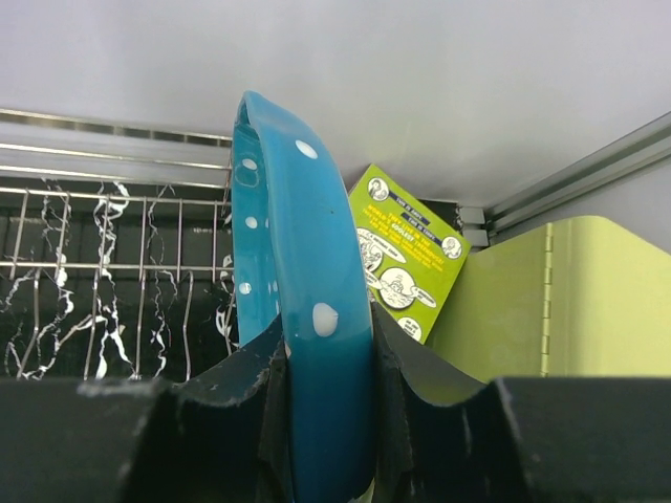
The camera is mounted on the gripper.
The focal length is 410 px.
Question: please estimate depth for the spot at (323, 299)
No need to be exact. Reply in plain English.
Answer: That's 4 inches.

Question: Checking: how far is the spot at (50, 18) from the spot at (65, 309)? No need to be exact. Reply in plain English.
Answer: That's roughly 9 inches.

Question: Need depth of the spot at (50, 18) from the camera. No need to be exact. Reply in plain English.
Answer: 8 inches, roughly.

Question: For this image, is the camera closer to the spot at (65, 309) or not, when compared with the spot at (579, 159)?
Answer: yes

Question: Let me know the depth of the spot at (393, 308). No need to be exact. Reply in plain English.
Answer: It's 14 inches away.

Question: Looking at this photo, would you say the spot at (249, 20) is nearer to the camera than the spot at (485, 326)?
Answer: yes

